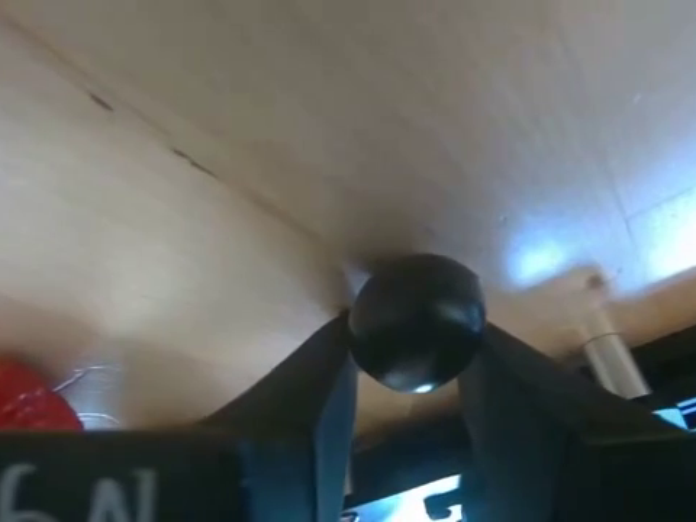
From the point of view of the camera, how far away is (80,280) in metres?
0.074

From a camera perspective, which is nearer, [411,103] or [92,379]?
[411,103]

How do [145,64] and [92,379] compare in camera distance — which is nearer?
[145,64]

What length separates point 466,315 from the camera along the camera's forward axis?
8.5 cm

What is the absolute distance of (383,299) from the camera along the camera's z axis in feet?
0.284

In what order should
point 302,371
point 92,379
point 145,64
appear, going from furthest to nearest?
1. point 92,379
2. point 302,371
3. point 145,64

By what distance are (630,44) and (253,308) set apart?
72mm

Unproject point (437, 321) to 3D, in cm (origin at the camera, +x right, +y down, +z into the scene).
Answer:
(1.6, 1.1, 8.4)

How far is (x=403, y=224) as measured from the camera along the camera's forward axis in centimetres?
7.9

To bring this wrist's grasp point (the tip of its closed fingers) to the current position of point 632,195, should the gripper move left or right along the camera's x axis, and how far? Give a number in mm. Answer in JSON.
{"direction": "right", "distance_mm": 36}

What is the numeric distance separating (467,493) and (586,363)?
0.207ft

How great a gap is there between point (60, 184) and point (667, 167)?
0.307 ft

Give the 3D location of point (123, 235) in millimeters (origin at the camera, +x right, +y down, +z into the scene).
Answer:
(-33, -4, 70)

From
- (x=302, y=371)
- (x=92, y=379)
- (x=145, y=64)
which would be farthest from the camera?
(x=92, y=379)

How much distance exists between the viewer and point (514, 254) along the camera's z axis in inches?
3.58

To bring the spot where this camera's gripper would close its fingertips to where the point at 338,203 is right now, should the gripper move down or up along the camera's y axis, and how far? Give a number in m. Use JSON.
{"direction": "up", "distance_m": 0.027}

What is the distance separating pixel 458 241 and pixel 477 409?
1.35 inches

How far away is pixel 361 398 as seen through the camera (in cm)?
13.9

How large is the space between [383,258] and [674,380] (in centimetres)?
11.2

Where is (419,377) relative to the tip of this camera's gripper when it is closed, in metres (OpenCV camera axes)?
(-0.002, 0.004, -0.020)

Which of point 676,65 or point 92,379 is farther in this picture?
point 92,379

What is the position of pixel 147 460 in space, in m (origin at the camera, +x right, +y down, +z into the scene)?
(-0.015, 0.015, 0.036)

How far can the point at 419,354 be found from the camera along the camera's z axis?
8.6 centimetres

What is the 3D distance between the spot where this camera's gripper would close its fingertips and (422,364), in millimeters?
22

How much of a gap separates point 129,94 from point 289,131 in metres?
0.019

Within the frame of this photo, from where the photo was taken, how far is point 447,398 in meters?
0.154

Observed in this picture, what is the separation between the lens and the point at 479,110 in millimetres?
63
